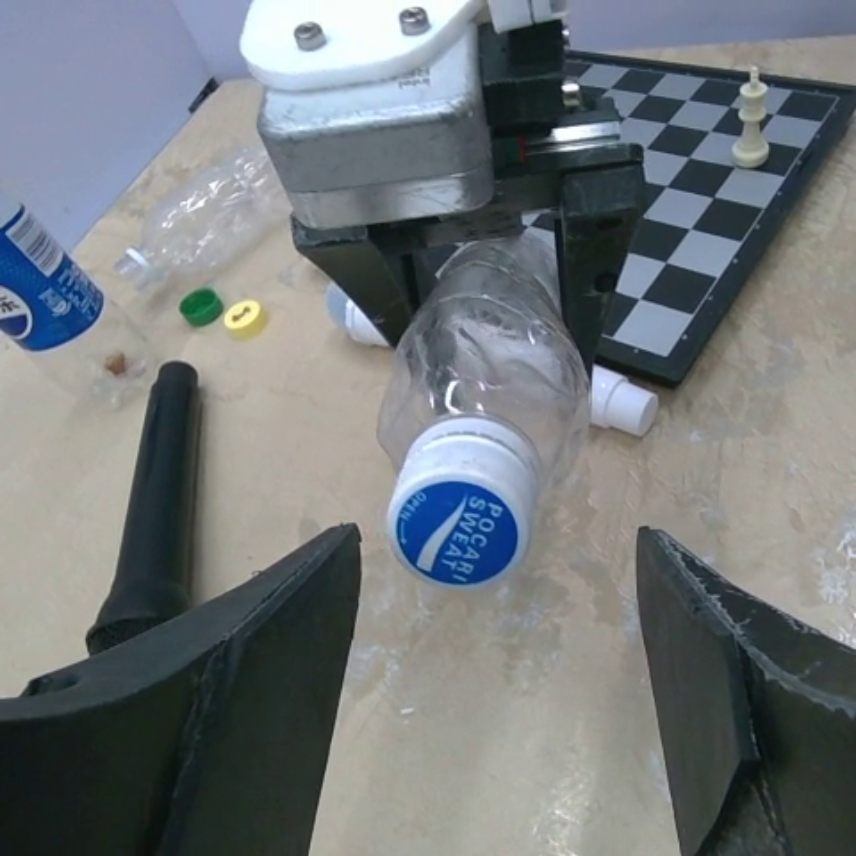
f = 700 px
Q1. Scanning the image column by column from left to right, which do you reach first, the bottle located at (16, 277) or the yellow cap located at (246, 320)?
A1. The bottle.

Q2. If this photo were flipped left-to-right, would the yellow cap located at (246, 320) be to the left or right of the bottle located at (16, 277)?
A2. Left.

